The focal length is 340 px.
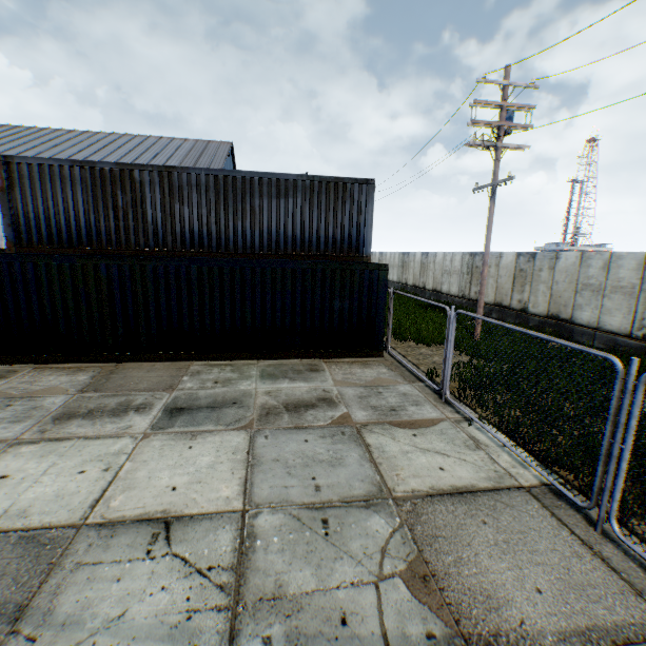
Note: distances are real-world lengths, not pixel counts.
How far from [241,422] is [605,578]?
18.0ft

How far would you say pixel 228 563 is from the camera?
3.60 meters

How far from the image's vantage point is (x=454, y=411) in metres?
7.32

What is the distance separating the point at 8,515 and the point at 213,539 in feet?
8.52

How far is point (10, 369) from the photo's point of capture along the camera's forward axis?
29.3 ft

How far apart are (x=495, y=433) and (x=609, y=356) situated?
2988mm

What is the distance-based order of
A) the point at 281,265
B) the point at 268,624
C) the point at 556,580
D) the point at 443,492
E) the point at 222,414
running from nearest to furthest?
the point at 268,624 < the point at 556,580 < the point at 443,492 < the point at 222,414 < the point at 281,265

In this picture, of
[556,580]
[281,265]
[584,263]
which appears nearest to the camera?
[556,580]

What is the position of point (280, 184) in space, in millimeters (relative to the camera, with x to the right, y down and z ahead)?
(-1486, -4872, 11822)

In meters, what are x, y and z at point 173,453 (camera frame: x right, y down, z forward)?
(-2.44, 2.12, 5.49)

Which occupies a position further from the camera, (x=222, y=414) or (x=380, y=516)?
(x=222, y=414)

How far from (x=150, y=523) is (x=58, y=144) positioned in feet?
150

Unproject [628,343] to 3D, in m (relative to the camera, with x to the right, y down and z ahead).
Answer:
(10.71, 0.69, 11.91)

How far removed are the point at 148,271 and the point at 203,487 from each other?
6.78 m

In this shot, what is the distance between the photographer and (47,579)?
3.36 meters

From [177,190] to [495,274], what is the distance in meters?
16.4

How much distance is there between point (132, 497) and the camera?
4489mm

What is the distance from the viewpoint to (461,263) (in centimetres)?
2220

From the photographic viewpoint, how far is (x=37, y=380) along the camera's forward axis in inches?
324

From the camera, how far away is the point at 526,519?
437cm

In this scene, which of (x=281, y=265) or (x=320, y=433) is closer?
(x=320, y=433)

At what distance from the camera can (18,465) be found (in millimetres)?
5072

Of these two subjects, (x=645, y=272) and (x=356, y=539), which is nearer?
(x=356, y=539)
